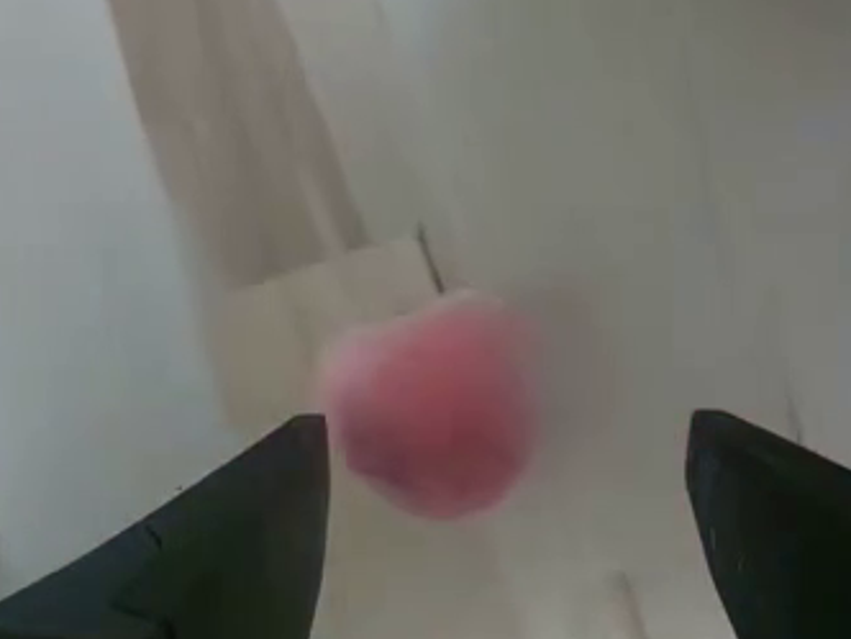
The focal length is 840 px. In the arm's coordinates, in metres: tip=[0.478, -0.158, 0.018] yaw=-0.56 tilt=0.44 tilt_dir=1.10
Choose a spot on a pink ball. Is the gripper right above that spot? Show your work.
Pink ball: at (424, 396)
Spot straight below the gripper: (505, 429)
Error right in the image: about -0.012 m
Error up in the image: about 0.006 m
Image right, in the arm's axes = (cos(yaw), sin(yaw)) = (cos(-0.56), sin(-0.56)) = (0.847, -0.531)
Image up, in the arm's axes = (-sin(yaw), cos(yaw)) = (0.531, 0.847)
Move = error right * image right + error up * image up = -0.012 * (0.847, -0.531) + 0.006 * (0.531, 0.847) = (-0.007, 0.011) m
Goal = tip + move = (0.478, -0.158) + (-0.007, 0.011) = (0.471, -0.147) m
Length of the move = sqrt((-0.007)^2 + 0.011^2) = 0.013 m
Lined up (within 0.02 m)? 0.013 < 0.02, so yes
